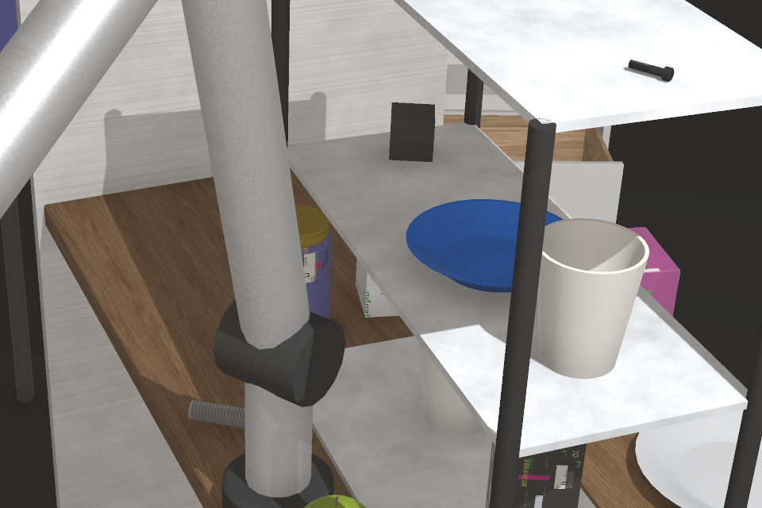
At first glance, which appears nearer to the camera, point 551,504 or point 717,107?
point 717,107

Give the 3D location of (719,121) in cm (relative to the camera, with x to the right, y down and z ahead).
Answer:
(84.2, -33.1, 367.8)

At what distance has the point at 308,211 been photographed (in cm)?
155.7

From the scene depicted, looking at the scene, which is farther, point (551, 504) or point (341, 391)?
point (341, 391)

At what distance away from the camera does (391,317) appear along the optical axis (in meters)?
1.63

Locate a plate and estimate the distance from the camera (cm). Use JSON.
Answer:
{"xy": [470, 241], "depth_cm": 126.1}

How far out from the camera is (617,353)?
109.9 centimetres

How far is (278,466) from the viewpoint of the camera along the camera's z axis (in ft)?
4.21

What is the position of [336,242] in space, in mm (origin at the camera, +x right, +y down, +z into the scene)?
(-53, -14, 1776)

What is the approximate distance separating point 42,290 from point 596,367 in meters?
0.99

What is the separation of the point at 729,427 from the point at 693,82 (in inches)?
23.54

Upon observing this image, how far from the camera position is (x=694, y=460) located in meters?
1.43

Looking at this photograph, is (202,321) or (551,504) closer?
(551,504)

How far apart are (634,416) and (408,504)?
0.35 meters

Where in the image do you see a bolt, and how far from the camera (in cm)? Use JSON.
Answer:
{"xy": [652, 70], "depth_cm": 95.8}

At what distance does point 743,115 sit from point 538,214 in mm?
2935

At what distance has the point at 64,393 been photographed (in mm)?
1970

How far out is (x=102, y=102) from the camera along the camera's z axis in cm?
179.5

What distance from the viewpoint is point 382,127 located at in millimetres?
1990
